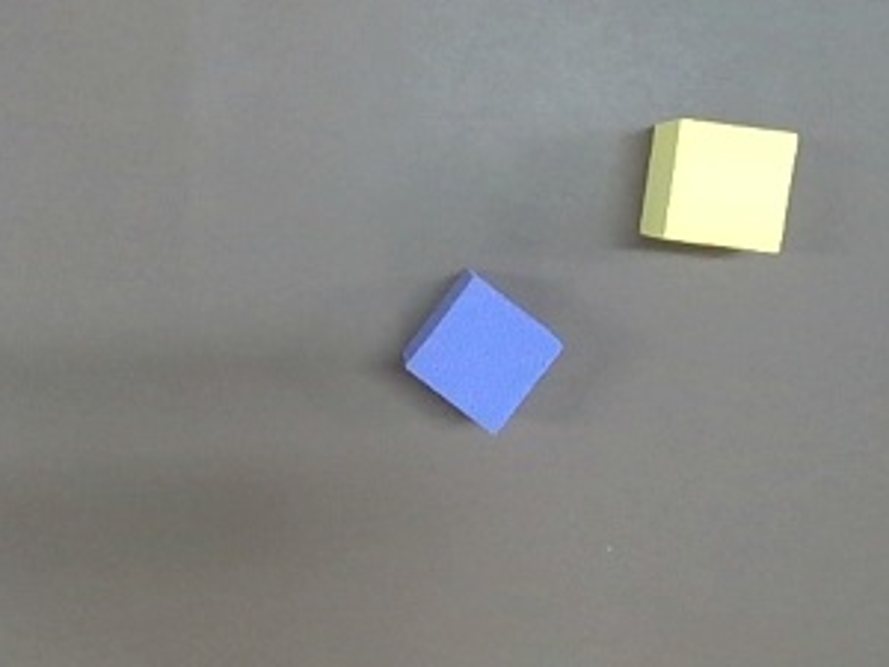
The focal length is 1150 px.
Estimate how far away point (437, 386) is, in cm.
59.9
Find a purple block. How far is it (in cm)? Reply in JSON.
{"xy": [481, 348], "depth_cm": 59.5}
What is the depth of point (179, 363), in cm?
66.2
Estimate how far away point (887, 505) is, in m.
0.66
